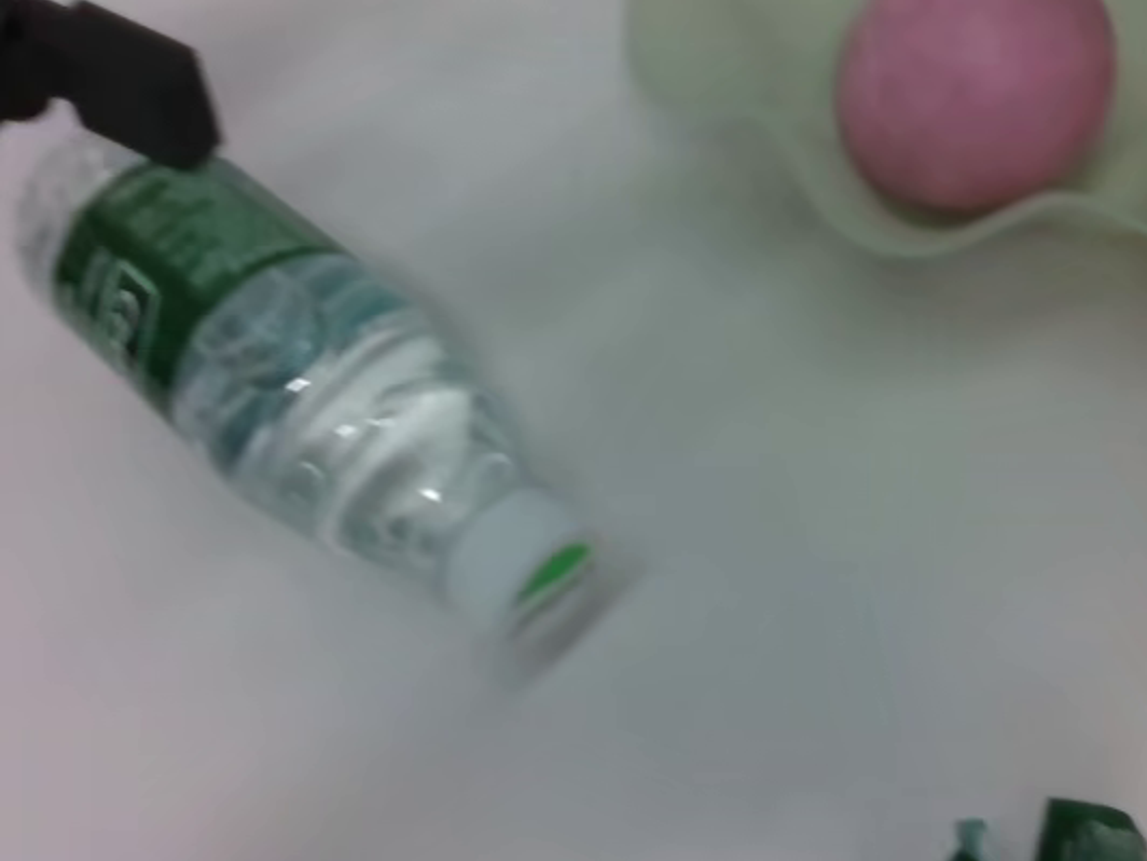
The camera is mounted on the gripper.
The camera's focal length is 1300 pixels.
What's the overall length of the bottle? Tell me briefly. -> My estimate is 180 millimetres.
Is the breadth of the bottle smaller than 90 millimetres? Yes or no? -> Yes
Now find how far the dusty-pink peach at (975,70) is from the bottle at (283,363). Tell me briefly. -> Approximately 164 millimetres.
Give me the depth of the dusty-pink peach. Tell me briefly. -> Looks like 288 millimetres.
